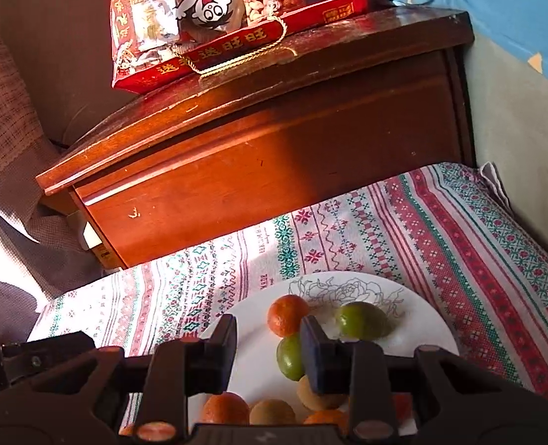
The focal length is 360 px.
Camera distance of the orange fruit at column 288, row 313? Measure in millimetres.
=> 263
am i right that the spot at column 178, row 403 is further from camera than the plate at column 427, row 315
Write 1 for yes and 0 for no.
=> 0
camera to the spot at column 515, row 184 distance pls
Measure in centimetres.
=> 28.9
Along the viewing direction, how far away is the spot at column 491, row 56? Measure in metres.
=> 0.254
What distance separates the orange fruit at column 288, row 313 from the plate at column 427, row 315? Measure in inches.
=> 3.9
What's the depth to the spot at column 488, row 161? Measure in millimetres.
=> 337
